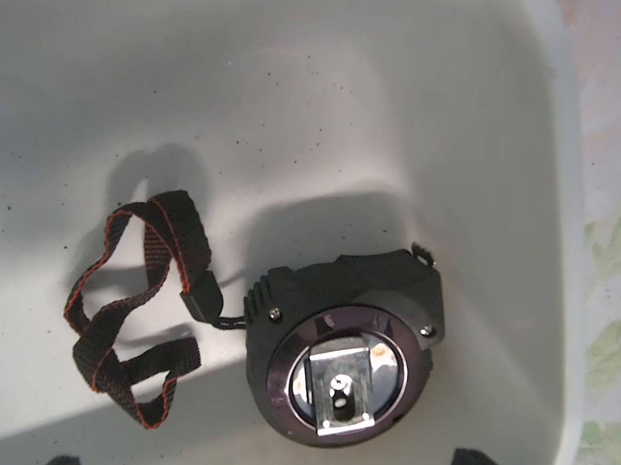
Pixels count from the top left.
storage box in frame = true
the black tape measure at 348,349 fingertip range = 0.038 meters
